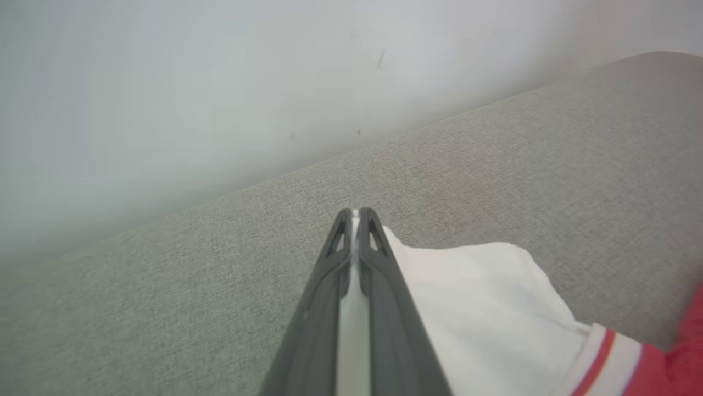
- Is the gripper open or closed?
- Nearly closed
- Find the difference in distance from the camera, the spot at (x=295, y=151) versus the spot at (x=87, y=334). Use centimeters.
- Approx. 22.4 centimetres
- What's the spatial distance between the spot at (x=123, y=63) and the pale wall at (x=165, y=82) in centimeters?
- Approx. 3.1 centimetres
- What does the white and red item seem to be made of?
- It seems to be made of soft fabric.
- Depth to the pale wall at (x=165, y=82), please. Use centimeters.
- Approx. 23.3 centimetres
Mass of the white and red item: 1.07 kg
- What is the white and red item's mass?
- The white and red item's mass is 1.07 kg.
- How far does the camera sit from the spot at (x=286, y=131) in centimeters?
- Approx. 32.6 centimetres
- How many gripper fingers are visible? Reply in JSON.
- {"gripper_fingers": 2}
